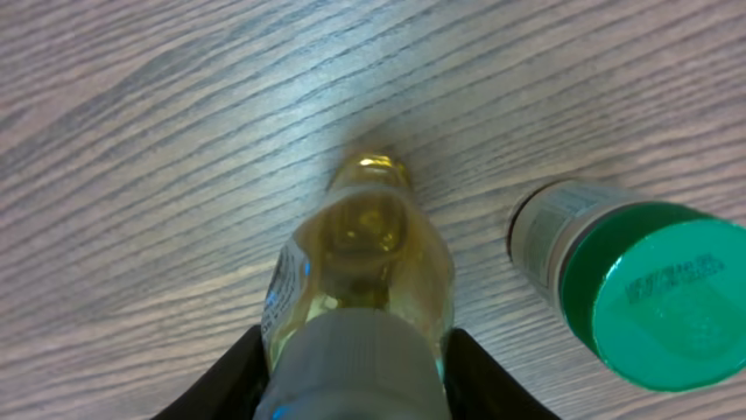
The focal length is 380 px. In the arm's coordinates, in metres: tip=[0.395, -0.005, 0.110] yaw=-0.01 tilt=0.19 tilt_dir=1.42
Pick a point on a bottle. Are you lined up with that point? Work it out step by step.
Bottle: at (364, 349)
Where the gripper would land: (365, 222)
Error right in the picture ≈ -0.001 m
Error up in the picture ≈ 0.015 m, after correcting for the viewing angle (in raw pixels, the point is below the landing spot)
Picture right, in the arm's axes = (cos(yaw), sin(yaw)) = (cos(-0.01), sin(-0.01)) = (1.000, -0.010)
Picture up, in the arm's axes = (-sin(yaw), cos(yaw)) = (0.010, 1.000)
Move = error right × picture right + error up × picture up = -0.001 × (1.000, -0.010) + 0.015 × (0.010, 1.000) = (-0.001, 0.015) m
Goal = tip + move = (0.395, -0.005) + (-0.001, 0.015) = (0.394, 0.010) m
Distance to move = √((-0.001)² + 0.015²) = 0.015 m
Lined up (within 0.02 m)? 0.015 < 0.02, so yes
